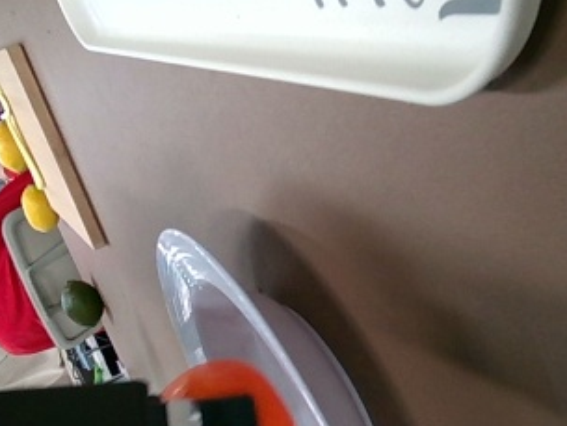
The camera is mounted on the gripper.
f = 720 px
In camera coordinates, the point at (60, 157) has a depth of 81 cm.
Straight-line distance, the point at (60, 157) to the point at (77, 198): 5 cm.
The point at (523, 149) sits 16 cm from the camera.
The segment joining the point at (369, 162) and the point at (523, 149) has a length of 7 cm.
